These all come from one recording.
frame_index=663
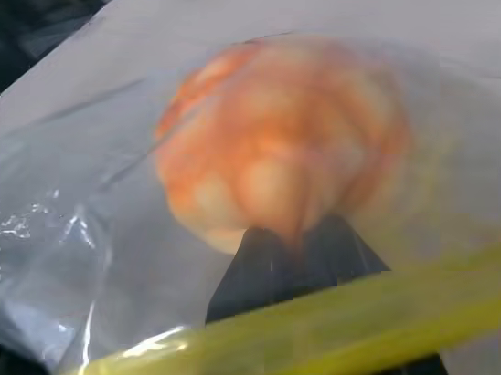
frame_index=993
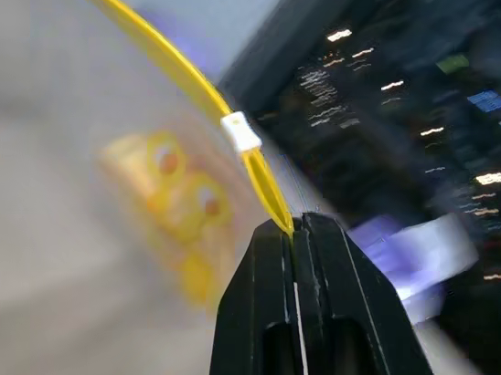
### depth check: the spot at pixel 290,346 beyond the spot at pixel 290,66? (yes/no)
No.

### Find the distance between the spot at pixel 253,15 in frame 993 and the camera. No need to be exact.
Approximately 0.75 meters.

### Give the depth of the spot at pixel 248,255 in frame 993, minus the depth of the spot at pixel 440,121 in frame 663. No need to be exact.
-0.09 meters.

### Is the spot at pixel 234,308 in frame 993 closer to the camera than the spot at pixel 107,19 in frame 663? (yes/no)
Yes.

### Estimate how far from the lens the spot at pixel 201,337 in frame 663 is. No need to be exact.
Approximately 0.07 meters.

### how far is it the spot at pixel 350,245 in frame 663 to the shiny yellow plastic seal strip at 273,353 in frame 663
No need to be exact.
Approximately 0.03 meters.

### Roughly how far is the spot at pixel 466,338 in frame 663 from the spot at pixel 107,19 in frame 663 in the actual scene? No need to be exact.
Approximately 0.67 meters.

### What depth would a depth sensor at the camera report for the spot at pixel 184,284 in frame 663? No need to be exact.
Approximately 0.17 meters.

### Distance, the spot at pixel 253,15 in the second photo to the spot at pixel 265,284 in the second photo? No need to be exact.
Approximately 0.78 meters.

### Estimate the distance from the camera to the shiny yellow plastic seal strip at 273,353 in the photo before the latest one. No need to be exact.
Approximately 0.06 meters.

